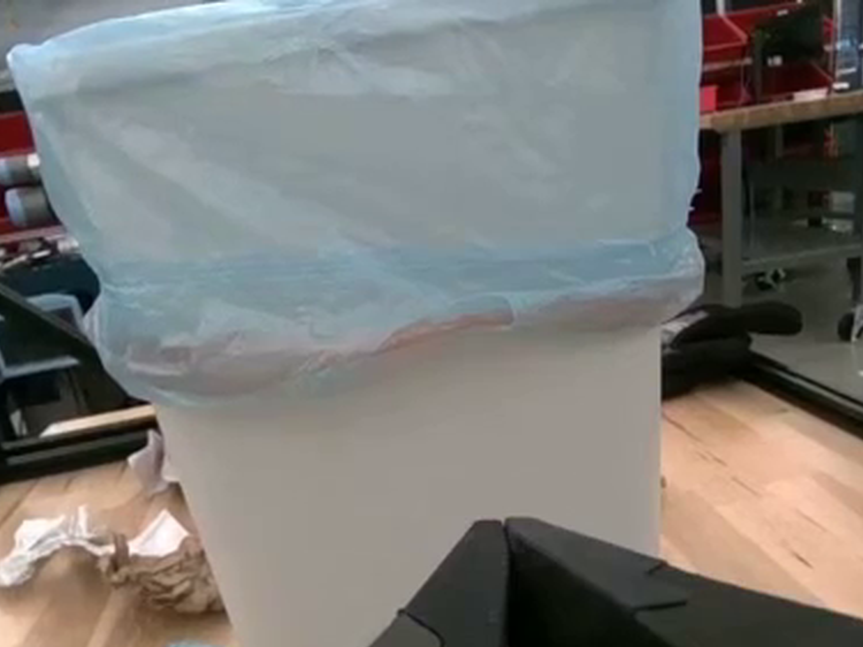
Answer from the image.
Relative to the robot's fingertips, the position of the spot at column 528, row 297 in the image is higher.
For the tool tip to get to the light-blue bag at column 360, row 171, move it 0.03 m to the left, 0.05 m up and 0.13 m forward.
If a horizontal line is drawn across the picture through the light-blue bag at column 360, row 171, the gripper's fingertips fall below it.
